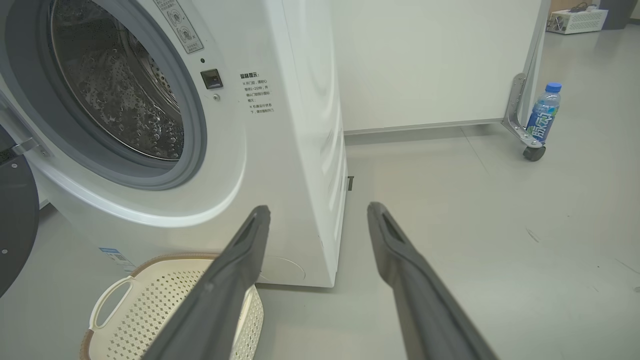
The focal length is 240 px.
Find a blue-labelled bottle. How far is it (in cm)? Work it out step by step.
Position in the image: (547, 104)
Edges: (534, 136), (556, 82)
Span in pixels = √((556 − 534)² + (136 − 82)²) = 58 px
Physical span ≈ 16.1 cm
Distance = focal length × physical span / span in pixels = 240 × 16.1 / 58 = 66.6 cm
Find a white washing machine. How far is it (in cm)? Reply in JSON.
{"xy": [203, 159], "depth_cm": 37.9}
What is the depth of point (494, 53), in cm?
68.7
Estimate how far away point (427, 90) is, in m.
0.774
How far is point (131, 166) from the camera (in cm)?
44.7
